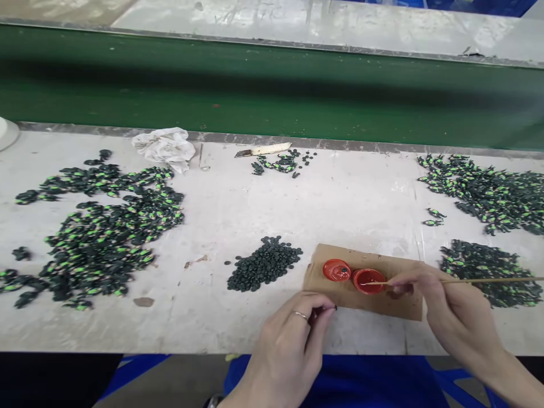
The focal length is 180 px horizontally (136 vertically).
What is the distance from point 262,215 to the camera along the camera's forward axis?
0.960 ft

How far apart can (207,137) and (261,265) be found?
32.0 centimetres

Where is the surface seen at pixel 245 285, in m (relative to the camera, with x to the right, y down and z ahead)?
(-0.033, 0.148, 0.253)

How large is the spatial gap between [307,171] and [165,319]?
0.34 m

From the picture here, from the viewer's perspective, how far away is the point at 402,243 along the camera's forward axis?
23.7cm

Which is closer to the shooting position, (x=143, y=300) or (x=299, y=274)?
(x=299, y=274)

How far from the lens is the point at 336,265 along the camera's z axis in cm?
21.6

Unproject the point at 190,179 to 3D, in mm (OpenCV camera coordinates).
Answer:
(-133, -56, 337)

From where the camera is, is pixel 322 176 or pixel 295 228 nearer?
pixel 295 228

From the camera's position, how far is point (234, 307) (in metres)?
0.25

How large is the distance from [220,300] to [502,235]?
0.46 m

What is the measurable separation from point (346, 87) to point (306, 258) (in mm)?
484

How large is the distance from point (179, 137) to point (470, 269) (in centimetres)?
53.4

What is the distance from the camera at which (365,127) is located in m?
0.34

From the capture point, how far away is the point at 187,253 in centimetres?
28.8

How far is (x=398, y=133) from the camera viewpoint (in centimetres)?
32.4

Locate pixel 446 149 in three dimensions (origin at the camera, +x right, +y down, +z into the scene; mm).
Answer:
(350, -148, 287)

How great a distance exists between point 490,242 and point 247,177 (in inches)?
16.97

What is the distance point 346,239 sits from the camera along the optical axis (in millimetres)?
256

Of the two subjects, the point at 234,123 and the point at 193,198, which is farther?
the point at 234,123

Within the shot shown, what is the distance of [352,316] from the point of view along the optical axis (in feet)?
0.71
